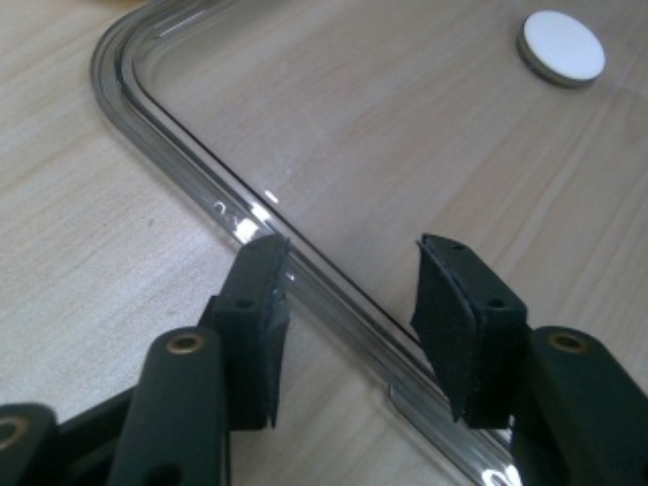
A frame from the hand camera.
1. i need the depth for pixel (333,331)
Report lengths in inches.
The depth is 4.5in.
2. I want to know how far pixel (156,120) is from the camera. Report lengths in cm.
The depth is 12.5cm.
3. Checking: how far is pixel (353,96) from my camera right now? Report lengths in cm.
It's 14.7cm away.
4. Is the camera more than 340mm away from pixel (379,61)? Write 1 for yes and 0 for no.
0
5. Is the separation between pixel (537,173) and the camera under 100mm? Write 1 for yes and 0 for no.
0
